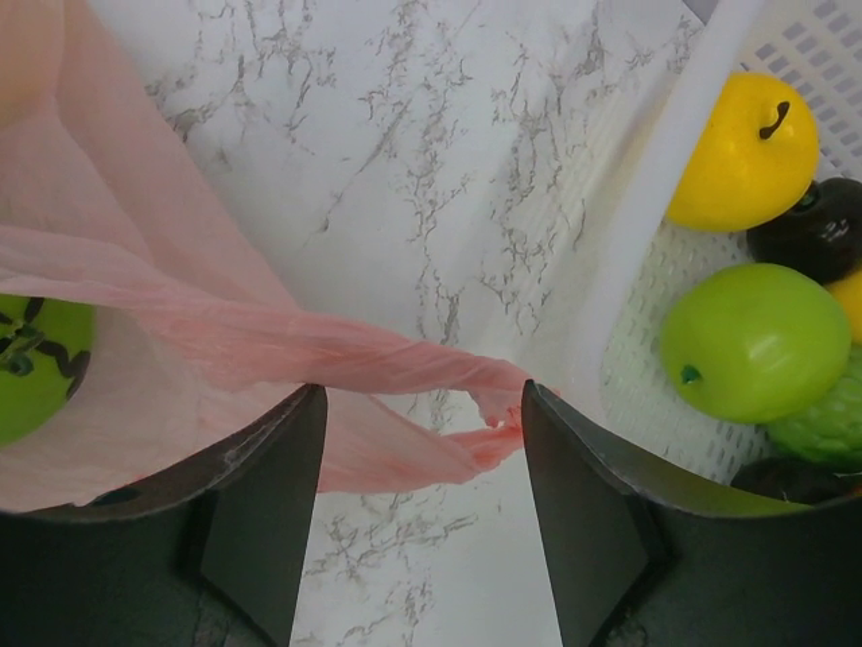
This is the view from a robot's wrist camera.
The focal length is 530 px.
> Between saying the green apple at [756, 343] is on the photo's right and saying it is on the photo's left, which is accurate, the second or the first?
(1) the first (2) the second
1
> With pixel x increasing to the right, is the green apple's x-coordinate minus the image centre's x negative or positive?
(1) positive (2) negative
1
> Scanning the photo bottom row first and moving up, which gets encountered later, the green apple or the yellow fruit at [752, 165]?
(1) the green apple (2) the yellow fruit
2
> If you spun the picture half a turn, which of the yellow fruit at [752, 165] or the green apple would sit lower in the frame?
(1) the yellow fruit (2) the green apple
1
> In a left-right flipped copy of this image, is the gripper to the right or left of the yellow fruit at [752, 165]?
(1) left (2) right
2
